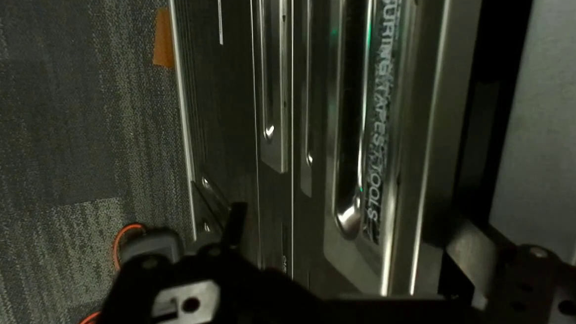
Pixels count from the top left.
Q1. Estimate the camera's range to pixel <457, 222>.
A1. 0.149 m

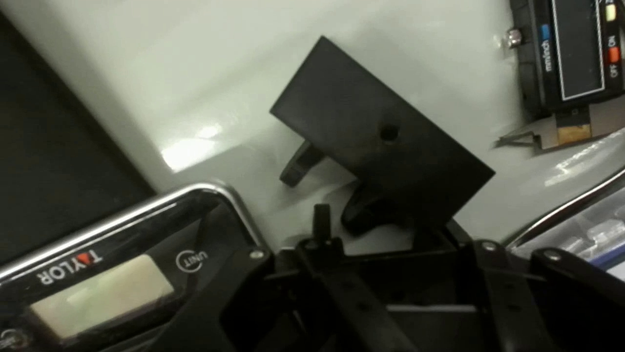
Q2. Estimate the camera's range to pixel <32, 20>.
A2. 0.156 m

